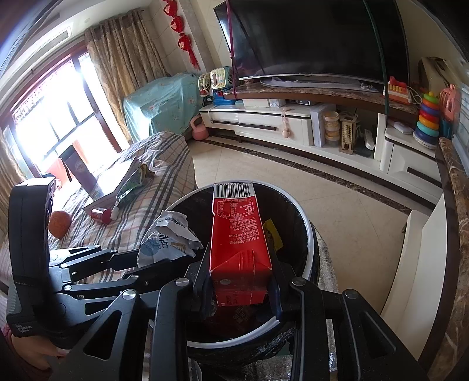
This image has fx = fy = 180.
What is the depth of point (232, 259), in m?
0.086
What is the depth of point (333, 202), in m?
0.772
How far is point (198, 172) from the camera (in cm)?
132.4
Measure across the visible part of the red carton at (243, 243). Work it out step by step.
True size ≈ 3.0 cm
Opposite edges: (211, 245), (266, 242)
Size in the image = √((266 - 211)² + (245 - 242)²) = 55 px
